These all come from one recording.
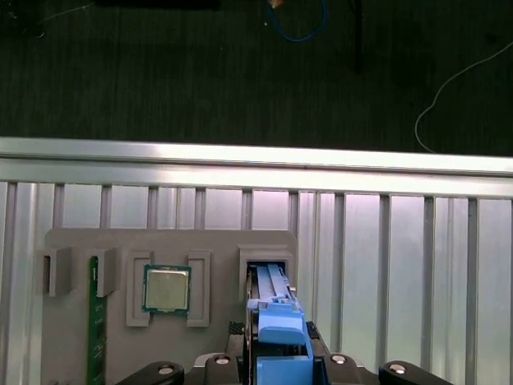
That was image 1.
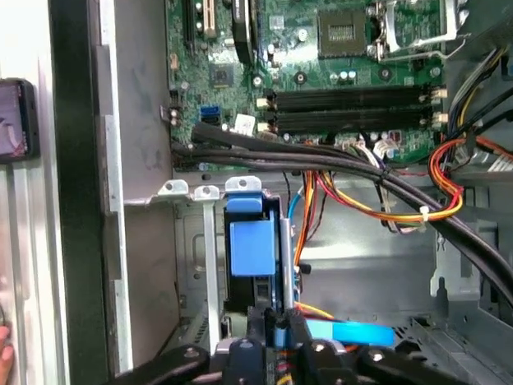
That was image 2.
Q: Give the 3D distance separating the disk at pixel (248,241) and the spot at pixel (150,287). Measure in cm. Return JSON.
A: {"estimate_cm": 12.0}
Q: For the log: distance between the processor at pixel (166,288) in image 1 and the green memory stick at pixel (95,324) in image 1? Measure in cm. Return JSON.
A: {"estimate_cm": 5.9}
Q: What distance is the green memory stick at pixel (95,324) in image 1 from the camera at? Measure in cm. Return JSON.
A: {"estimate_cm": 24.3}
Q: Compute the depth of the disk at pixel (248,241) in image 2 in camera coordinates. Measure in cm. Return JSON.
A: {"estimate_cm": 15.7}
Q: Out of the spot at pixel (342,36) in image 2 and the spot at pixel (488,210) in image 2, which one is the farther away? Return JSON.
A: {"estimate": "spot at pixel (342,36) in image 2"}
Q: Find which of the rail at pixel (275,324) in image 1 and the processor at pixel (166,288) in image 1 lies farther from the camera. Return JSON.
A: {"estimate": "processor"}
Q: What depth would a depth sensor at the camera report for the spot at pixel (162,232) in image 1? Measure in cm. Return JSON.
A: {"estimate_cm": 26.3}
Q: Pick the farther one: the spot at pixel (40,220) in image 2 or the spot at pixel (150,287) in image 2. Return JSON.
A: {"estimate": "spot at pixel (40,220) in image 2"}
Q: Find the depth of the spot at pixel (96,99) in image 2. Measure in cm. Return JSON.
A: {"estimate_cm": 14.6}
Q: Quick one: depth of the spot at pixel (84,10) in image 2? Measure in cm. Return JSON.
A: {"estimate_cm": 14.3}
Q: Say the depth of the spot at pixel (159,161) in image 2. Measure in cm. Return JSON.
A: {"estimate_cm": 27.6}
